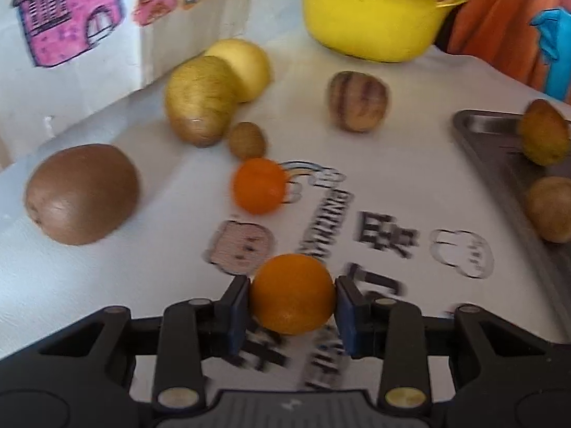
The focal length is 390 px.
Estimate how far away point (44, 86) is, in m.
0.18
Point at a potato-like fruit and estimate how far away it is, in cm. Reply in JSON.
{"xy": [201, 102], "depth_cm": 24.3}
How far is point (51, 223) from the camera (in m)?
0.16
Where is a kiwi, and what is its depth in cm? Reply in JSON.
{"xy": [82, 194], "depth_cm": 16.3}
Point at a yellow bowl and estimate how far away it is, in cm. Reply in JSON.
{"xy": [367, 23], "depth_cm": 38.4}
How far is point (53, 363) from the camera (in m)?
0.06
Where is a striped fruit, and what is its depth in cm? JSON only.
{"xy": [359, 102], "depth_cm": 28.2}
